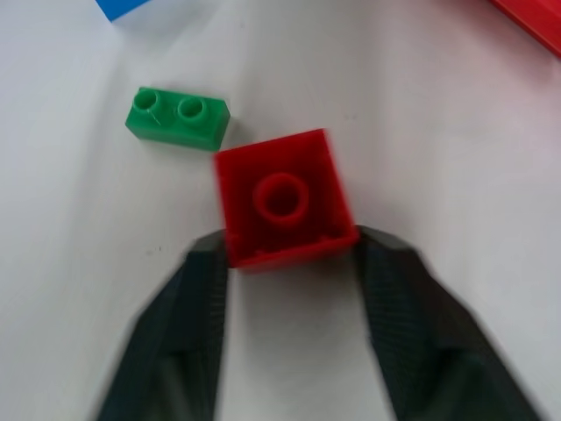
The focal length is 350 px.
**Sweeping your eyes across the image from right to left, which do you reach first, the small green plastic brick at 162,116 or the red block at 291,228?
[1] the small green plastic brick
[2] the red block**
[2] the red block

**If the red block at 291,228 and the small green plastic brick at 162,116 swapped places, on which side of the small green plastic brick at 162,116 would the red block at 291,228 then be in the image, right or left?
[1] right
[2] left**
[2] left

